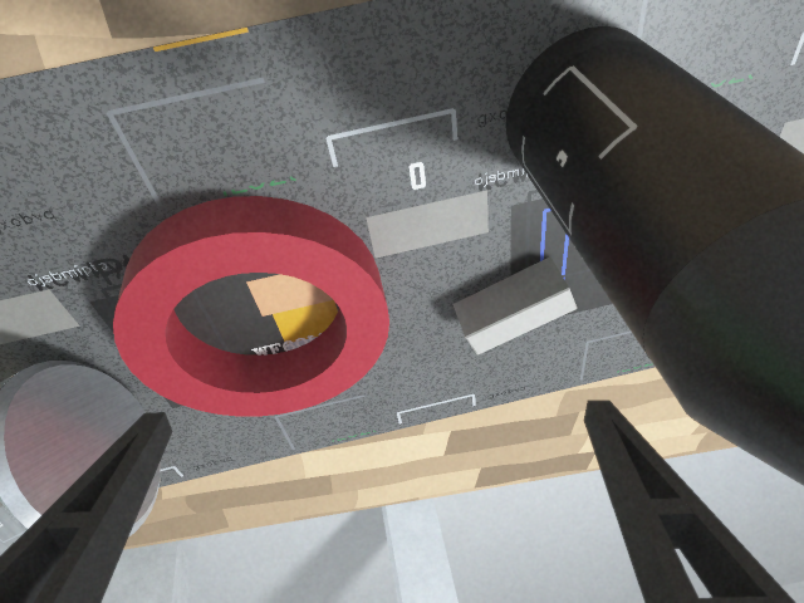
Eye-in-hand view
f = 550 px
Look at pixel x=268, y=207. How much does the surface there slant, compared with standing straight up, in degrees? 0
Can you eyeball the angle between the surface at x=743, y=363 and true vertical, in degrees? 25
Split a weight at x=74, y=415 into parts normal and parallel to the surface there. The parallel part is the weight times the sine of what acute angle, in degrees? 90
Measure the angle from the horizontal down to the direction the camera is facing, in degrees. 45
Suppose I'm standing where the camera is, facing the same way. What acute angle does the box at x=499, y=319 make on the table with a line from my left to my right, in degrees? 27
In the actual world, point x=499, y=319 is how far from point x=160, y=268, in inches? 6
